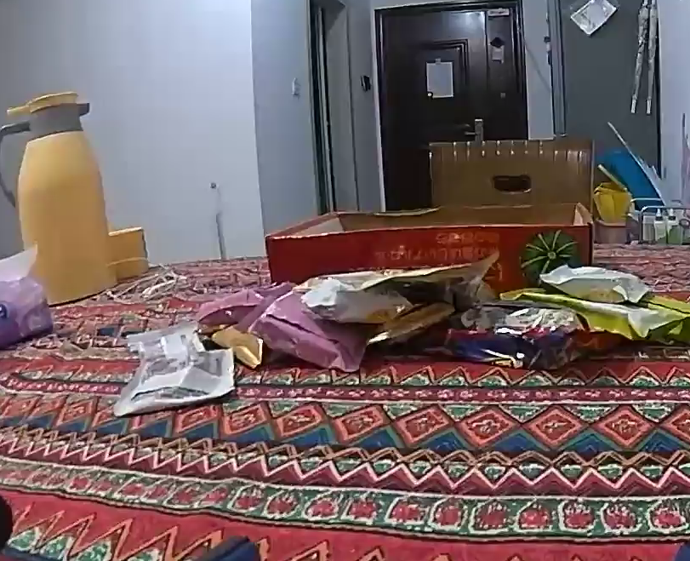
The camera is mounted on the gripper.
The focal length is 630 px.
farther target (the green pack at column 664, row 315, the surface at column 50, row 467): The green pack at column 664, row 315
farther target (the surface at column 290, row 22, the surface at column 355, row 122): The surface at column 355, row 122
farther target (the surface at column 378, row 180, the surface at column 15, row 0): The surface at column 378, row 180
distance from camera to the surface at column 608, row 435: 1.0 ft
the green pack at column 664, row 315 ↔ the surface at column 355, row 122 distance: 14.8 ft
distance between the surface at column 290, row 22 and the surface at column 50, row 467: 11.8 ft
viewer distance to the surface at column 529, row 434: 1.0 ft
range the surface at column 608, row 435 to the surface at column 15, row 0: 14.4 ft
